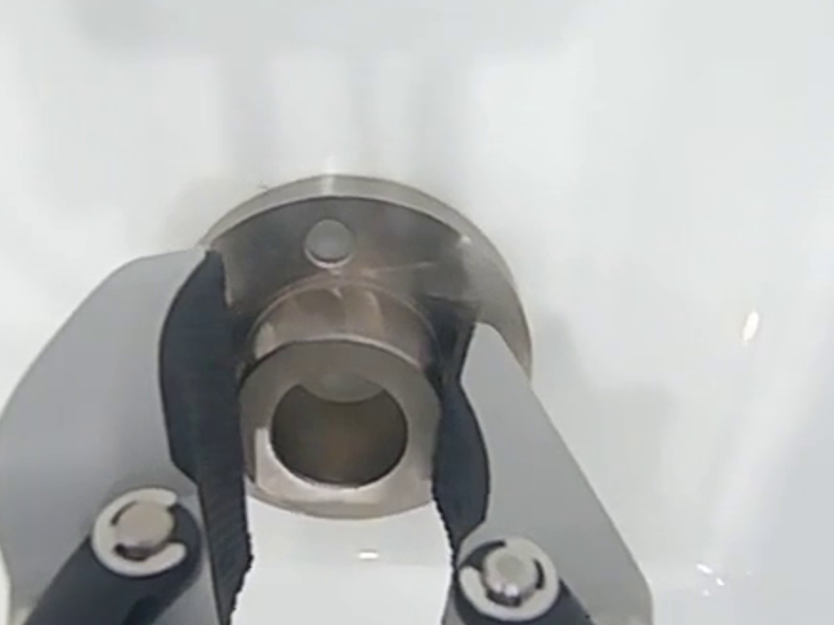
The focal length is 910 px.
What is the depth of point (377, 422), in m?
0.129
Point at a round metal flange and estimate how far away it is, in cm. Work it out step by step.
Position in the image: (346, 276)
Opposite edges: (344, 178), (408, 508)
Span in pixels = √((408 − 344)² + (508 − 178)²) = 336 px
Actual span ≈ 4.9 cm
Distance = focal length × actual span / span in pixels = 910 × 4.9 / 336 = 13.3 cm
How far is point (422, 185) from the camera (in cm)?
13.0
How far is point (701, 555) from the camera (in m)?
0.162
